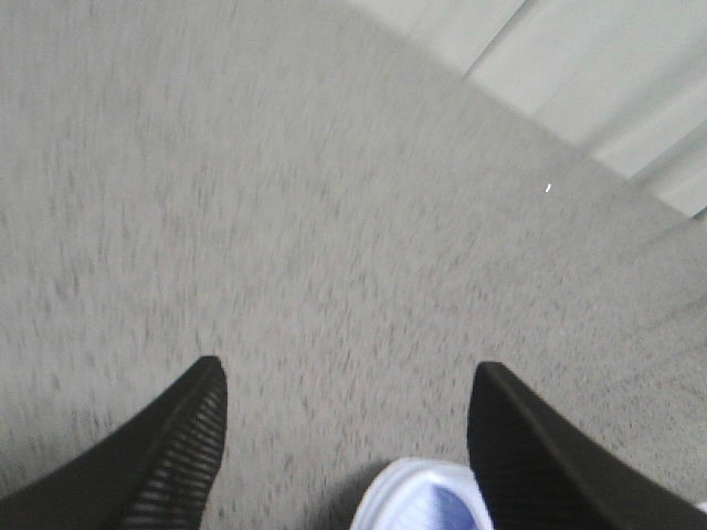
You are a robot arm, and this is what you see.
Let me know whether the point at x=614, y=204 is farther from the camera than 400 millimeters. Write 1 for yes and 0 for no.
1
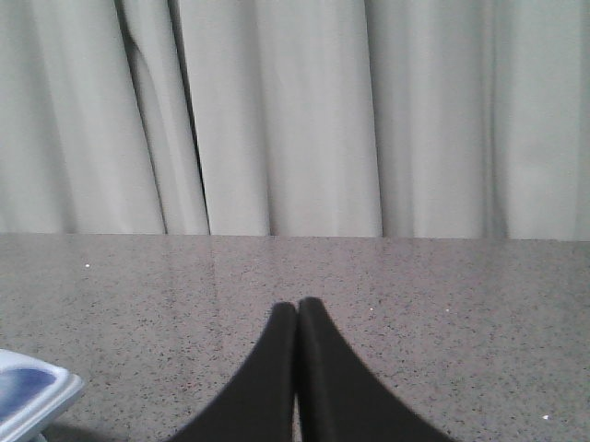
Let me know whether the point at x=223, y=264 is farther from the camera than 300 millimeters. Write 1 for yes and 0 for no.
1
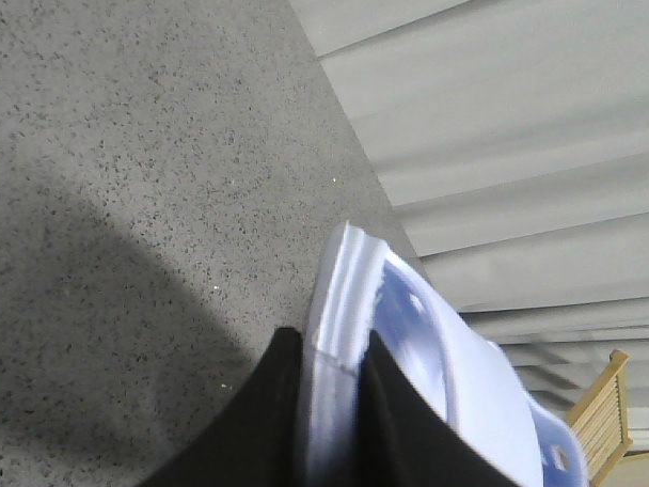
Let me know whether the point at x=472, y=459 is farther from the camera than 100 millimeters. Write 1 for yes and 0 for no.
0
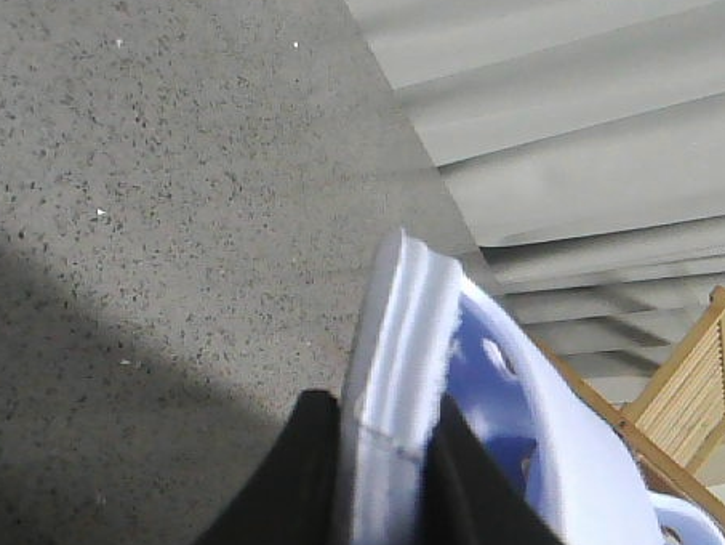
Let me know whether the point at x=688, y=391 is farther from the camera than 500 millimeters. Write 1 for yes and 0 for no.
1
